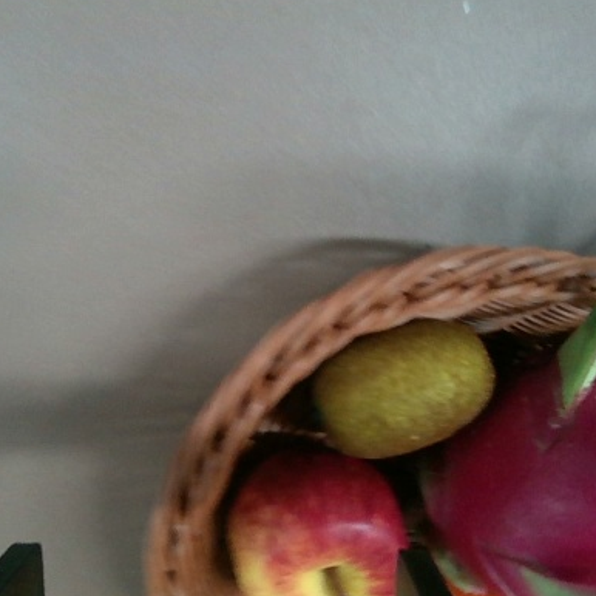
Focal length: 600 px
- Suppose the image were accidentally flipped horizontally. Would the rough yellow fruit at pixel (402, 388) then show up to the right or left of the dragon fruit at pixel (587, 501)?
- right
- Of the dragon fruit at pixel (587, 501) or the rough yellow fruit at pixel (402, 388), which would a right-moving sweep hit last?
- the dragon fruit
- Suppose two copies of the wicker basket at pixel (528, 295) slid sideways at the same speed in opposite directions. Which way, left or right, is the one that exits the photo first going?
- right
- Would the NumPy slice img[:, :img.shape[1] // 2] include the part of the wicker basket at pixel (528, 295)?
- no
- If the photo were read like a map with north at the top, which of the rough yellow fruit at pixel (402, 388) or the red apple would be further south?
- the red apple
